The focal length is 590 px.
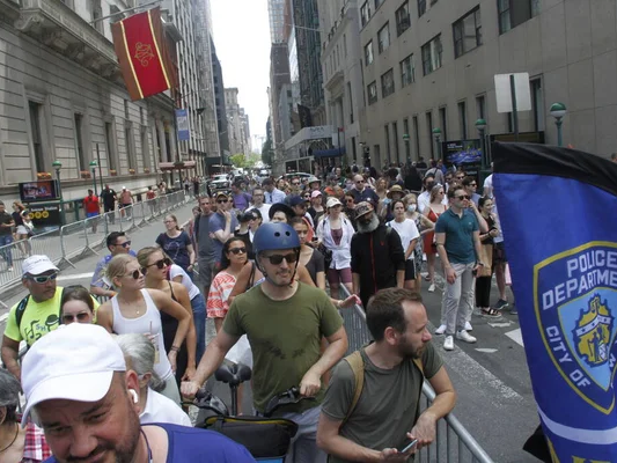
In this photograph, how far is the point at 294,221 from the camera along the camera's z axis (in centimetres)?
669

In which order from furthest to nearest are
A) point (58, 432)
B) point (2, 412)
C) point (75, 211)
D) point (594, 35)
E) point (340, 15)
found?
point (340, 15) → point (75, 211) → point (594, 35) → point (2, 412) → point (58, 432)

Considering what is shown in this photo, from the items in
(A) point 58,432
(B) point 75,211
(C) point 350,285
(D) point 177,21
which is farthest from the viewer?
(D) point 177,21

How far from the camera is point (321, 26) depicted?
240 feet

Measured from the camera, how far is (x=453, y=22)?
28902 millimetres

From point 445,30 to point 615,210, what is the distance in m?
30.4

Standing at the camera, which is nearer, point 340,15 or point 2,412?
point 2,412

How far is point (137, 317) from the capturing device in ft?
13.9

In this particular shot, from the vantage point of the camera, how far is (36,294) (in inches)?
177

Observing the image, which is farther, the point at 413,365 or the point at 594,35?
the point at 594,35

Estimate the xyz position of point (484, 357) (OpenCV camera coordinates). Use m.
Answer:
(2.06, 1.47, 6.94)

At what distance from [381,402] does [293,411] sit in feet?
2.37

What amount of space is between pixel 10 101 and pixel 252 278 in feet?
68.2

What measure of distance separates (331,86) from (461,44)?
38.6 metres

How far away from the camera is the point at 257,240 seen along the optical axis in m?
3.54

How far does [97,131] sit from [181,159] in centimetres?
3386

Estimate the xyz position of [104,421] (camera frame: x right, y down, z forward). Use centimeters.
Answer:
(-53, 50, 152)

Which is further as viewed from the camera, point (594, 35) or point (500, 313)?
point (594, 35)

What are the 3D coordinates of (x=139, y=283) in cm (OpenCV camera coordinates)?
(-125, 38, 435)

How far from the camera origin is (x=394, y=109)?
139ft

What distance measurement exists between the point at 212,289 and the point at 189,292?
25cm

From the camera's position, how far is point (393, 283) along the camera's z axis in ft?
22.4

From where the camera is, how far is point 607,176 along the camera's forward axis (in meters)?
2.00
